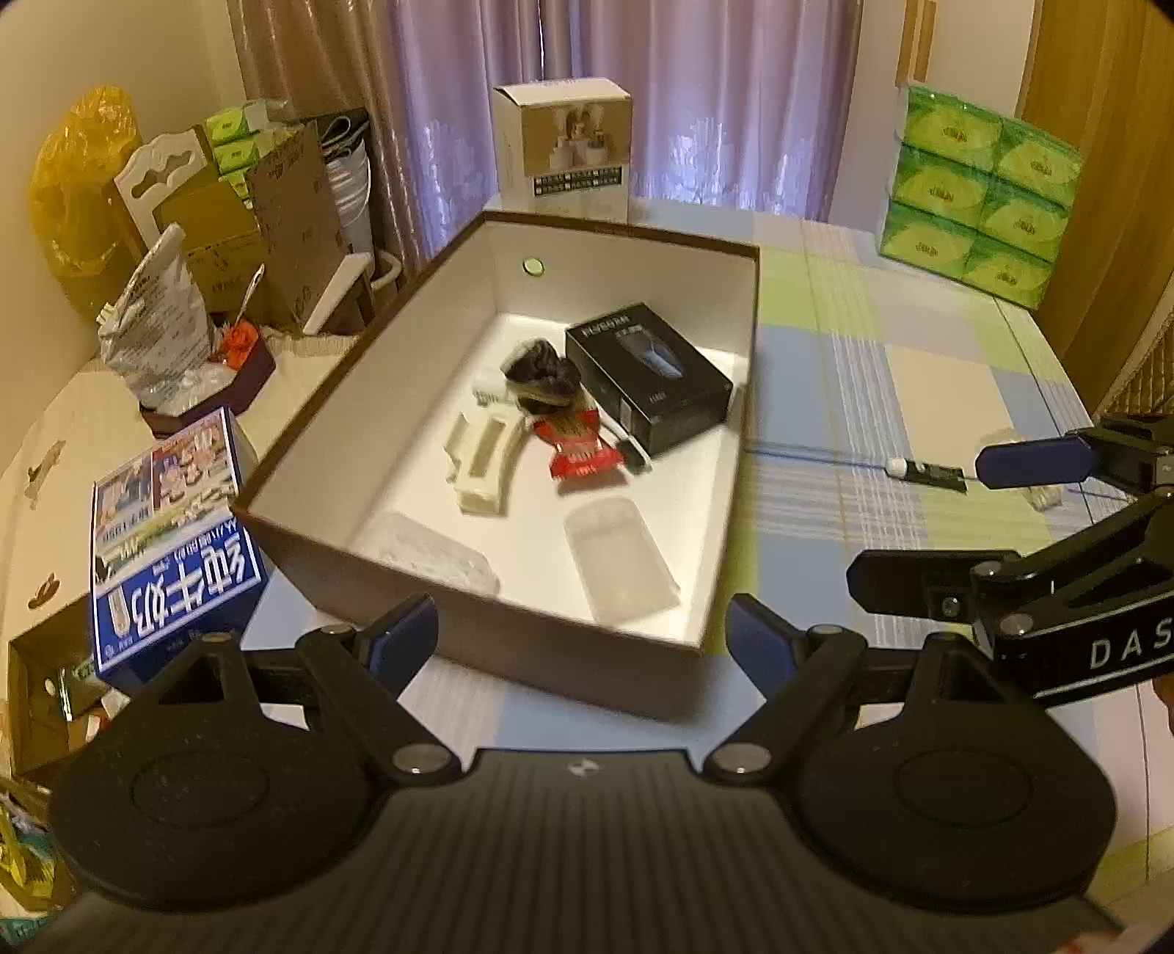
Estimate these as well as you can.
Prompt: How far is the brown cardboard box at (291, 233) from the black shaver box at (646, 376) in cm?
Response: ~93.5 cm

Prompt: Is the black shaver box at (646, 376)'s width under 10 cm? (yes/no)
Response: yes

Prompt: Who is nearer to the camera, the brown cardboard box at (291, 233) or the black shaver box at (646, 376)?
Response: the black shaver box

